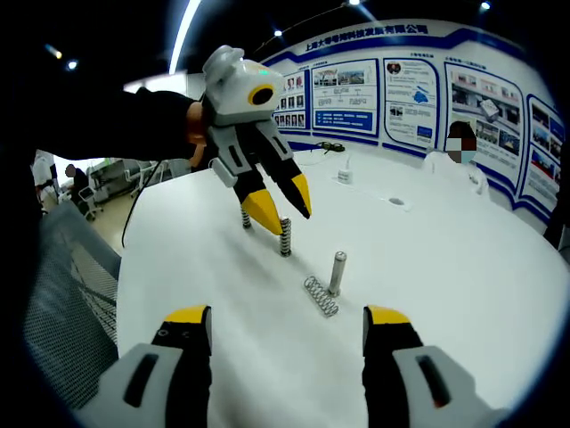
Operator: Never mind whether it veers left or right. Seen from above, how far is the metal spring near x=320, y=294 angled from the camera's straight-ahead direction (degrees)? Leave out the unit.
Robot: 22
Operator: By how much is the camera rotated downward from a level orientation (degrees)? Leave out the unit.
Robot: 28
